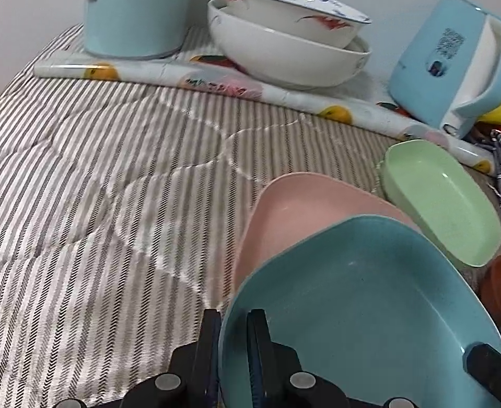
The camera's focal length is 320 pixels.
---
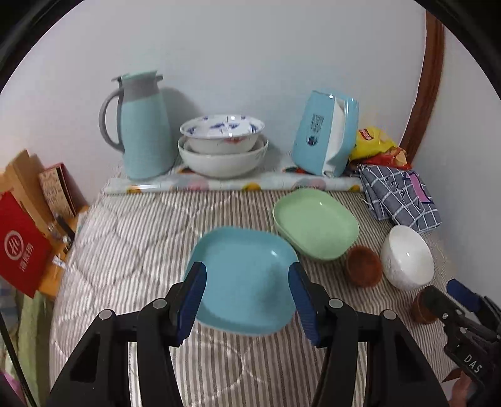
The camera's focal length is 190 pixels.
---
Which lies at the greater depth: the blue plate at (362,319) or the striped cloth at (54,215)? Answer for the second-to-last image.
the striped cloth
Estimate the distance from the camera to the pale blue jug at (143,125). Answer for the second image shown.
0.316 m
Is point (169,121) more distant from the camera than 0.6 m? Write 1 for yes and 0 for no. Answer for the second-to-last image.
0
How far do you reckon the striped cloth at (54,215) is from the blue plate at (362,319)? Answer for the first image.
0.204 m
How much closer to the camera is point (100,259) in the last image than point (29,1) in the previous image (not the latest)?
0.091 m
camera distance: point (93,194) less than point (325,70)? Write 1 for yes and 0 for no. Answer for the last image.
0
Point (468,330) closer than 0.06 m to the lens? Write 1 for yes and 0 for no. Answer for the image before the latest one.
0
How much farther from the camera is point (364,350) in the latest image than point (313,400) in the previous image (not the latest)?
0.119 m
